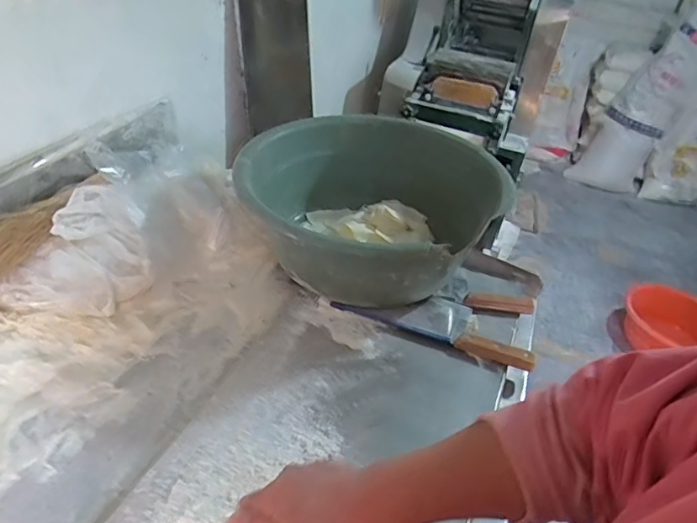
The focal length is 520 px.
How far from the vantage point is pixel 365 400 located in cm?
72.7

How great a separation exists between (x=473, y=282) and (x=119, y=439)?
66.3cm

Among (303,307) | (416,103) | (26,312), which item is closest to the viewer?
(26,312)

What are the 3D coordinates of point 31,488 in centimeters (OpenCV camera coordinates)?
(-35.7, 25.6, 58.7)

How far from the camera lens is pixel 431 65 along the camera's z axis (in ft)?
7.031

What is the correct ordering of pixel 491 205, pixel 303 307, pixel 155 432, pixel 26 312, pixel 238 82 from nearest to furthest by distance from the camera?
1. pixel 155 432
2. pixel 26 312
3. pixel 303 307
4. pixel 491 205
5. pixel 238 82

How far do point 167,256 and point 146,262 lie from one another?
8.9 centimetres

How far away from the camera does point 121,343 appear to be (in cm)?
77.5

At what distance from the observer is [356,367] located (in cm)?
77.7

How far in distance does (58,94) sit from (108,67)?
0.101m

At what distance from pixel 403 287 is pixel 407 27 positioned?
6.324ft

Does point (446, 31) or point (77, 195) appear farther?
point (446, 31)

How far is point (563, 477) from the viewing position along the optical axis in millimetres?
364

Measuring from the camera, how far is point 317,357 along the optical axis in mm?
781

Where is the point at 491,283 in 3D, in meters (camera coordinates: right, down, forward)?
(0.285, 0.045, 1.041)

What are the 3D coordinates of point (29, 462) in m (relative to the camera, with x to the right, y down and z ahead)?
(-0.373, 0.235, 0.610)

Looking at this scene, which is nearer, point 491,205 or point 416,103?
point 491,205

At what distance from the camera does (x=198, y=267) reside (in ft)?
3.074

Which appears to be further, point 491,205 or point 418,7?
point 418,7

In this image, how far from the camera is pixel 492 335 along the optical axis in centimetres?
90.3

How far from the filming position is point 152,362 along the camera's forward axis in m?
0.762

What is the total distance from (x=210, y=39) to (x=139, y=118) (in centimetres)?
26.6

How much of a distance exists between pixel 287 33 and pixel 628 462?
1.516 m
